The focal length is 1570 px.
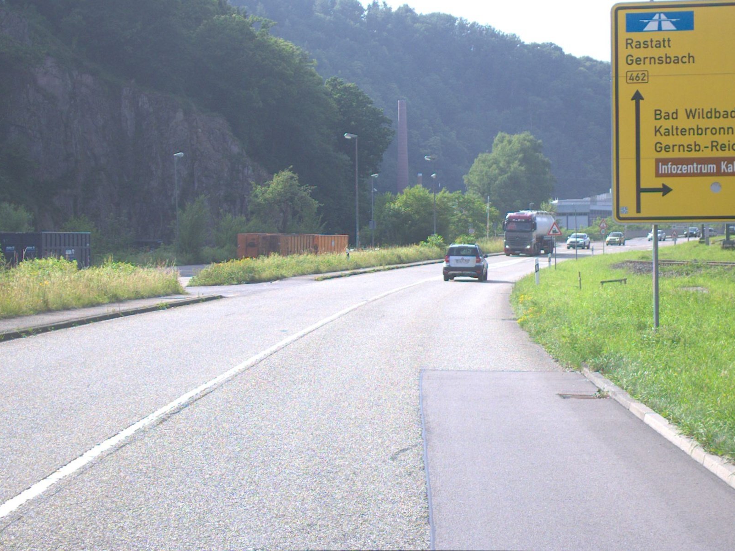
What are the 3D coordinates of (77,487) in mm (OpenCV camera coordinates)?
(-1858, 1351, 10131)

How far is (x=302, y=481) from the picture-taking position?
34.6 ft

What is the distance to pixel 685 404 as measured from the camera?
1428 cm

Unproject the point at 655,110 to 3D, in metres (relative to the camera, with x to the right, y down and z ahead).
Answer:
(3.93, -2.24, 21.42)

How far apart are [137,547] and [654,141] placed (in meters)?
14.5

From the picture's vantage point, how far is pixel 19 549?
26.6 ft

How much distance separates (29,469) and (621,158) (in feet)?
40.8

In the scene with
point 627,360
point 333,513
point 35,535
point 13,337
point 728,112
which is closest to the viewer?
point 35,535

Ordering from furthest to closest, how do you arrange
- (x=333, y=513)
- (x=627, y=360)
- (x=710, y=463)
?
(x=627, y=360) > (x=710, y=463) > (x=333, y=513)

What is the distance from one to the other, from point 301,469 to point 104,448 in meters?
1.80

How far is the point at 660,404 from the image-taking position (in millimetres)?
14906

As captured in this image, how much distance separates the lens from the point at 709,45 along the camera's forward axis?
21.2 meters

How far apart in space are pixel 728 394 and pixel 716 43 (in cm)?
809

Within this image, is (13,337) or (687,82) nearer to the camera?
(687,82)

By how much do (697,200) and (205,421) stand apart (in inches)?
384

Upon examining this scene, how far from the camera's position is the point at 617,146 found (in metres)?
21.5

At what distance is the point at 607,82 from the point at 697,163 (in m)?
1.65

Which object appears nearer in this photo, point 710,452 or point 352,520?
point 352,520

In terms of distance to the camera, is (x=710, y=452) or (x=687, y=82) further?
(x=687, y=82)

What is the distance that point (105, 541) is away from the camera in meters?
8.34

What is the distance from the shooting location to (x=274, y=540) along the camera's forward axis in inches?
327

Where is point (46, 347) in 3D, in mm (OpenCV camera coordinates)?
(-4735, 1054, 23264)

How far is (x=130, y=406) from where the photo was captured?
15.2m
